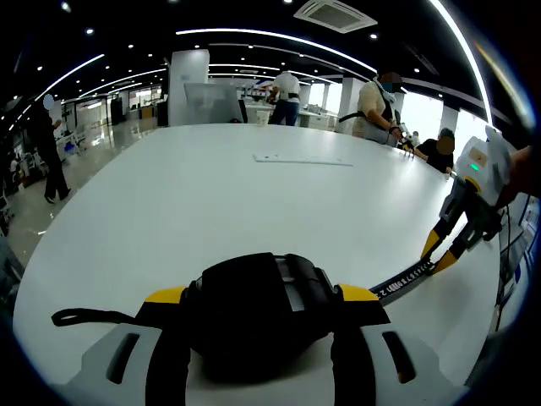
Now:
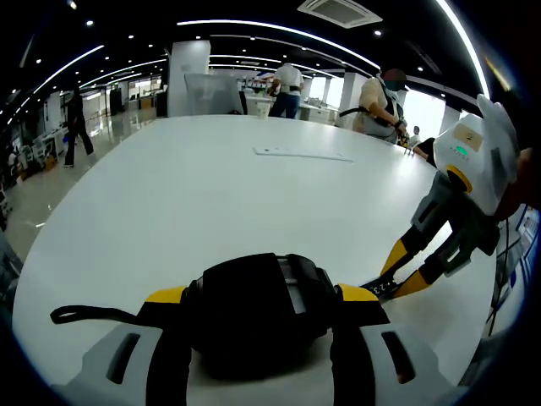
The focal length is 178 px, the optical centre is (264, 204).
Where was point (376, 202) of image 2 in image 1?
[377, 204]
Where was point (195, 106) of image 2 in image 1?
[195, 115]
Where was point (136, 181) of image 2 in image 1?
[137, 188]
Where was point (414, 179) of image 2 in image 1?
[415, 181]
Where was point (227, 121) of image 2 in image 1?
[227, 129]
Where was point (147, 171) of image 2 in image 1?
[148, 178]
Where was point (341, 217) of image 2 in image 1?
[341, 220]
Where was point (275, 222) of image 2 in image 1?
[276, 226]
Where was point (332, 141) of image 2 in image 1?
[332, 147]
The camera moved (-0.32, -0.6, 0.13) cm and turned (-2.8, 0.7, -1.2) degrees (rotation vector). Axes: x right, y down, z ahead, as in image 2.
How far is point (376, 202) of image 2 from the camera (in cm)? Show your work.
Match in image 1: (377, 204)
Lens distortion: too large to triangulate
Depth by eye: about 30.8 cm
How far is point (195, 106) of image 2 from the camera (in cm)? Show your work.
Match in image 1: (195, 115)
Lens distortion: too large to triangulate
Depth by eye: about 107.6 cm
